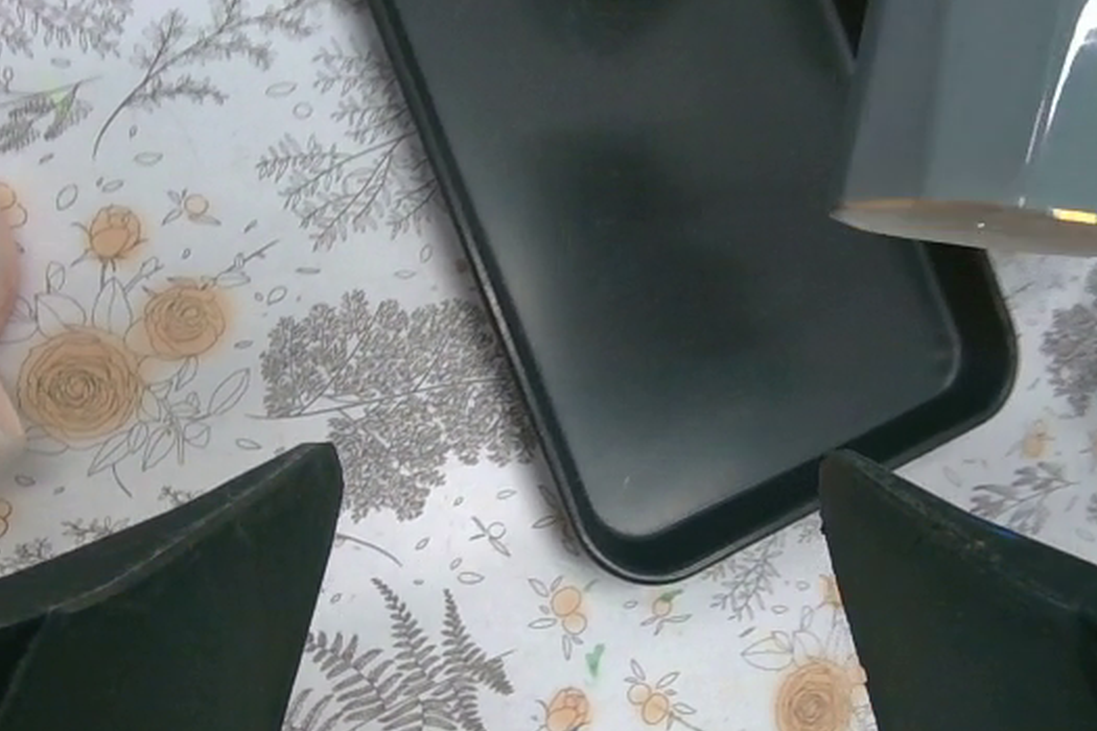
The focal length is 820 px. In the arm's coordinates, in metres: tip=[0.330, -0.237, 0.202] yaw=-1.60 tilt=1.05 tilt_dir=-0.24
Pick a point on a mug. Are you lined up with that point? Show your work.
Mug: at (1039, 46)
Going straight down, the gripper lands at: (421, 472)
Error right in the picture ≈ 0.092 m
Error up in the picture ≈ 0.088 m
Picture right, in the arm's axes = (cos(yaw), sin(yaw)) = (cos(-1.60), sin(-1.60)) = (-0.029, -1.000)
Picture up, in the arm's axes = (-sin(yaw), cos(yaw)) = (1.000, -0.029)
Move = error right * picture right + error up * picture up = 0.092 * (-0.029, -1.000) + 0.088 * (1.000, -0.029) = (0.085, -0.095) m
Goal = tip + move = (0.330, -0.237) + (0.085, -0.095) = (0.415, -0.332) m
Length of the move = sqrt(0.085^2 + (-0.095)^2) = 0.127 m
Lined up (within 0.02 m)? 0.127 >= 0.02, so no
